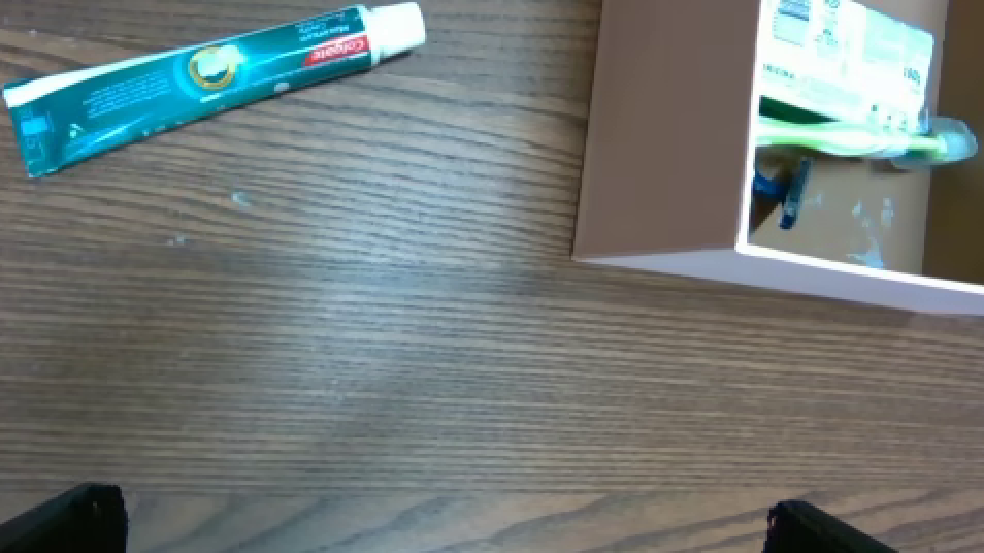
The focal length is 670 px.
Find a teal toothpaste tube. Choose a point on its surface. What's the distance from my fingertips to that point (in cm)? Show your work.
Where the fingertips would meet: at (432, 524), depth ~ 9.5 cm
Teal toothpaste tube: at (87, 110), depth ~ 22.6 cm
Ahead = object depth - fingertip depth = 22.6 - 9.5 = 13.1 cm
Right of the fingertips ~ -11.8 cm
Down from the fingertips ~ -9.4 cm
Distance = sqrt(ahead**2 + right**2 + down**2) = sqrt(13.1**2 + (-11.8)**2 + (-9.4)**2) = 20.0 cm
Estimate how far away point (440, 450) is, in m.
0.268
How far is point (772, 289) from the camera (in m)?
0.304
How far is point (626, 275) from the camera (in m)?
0.287
